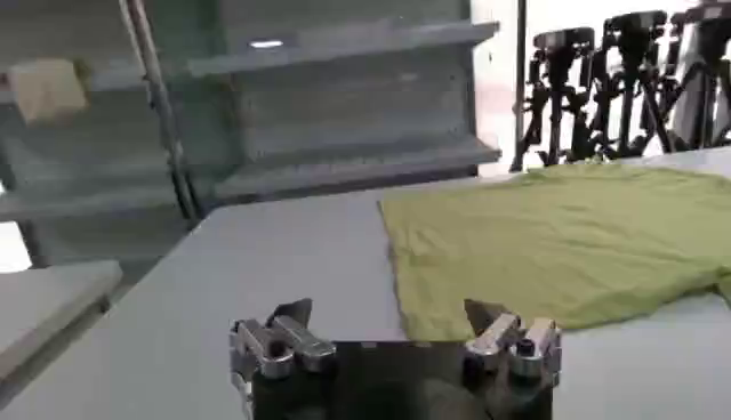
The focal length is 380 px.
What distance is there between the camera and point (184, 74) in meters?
1.07

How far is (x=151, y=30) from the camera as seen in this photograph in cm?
93.6

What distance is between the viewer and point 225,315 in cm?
39.9

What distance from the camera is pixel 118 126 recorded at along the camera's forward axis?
145.9cm

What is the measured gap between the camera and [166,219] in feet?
5.13

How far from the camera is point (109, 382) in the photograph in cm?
32.2

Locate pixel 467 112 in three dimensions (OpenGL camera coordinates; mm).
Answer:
(391, 397, -1458)

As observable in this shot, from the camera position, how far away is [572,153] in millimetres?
1196

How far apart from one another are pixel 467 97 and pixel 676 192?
982mm

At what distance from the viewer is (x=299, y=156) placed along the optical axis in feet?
4.63

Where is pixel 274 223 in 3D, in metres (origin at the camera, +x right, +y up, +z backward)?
(-0.155, -0.014, -0.638)

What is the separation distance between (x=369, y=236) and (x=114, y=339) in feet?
1.05

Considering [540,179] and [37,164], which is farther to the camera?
[37,164]

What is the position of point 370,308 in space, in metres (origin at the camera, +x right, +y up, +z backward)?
(0.004, -0.094, -0.378)

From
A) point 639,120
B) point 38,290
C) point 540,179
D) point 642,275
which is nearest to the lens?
point 642,275

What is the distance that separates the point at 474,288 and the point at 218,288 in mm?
298

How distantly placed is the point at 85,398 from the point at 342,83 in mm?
1289

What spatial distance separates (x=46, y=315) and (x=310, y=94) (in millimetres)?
1160

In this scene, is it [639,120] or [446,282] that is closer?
[446,282]

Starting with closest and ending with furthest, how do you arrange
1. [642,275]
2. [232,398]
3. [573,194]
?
[232,398] → [642,275] → [573,194]

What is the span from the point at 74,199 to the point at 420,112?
1.25 meters

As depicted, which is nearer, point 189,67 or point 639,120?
point 189,67

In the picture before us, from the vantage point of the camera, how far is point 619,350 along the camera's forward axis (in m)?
0.29
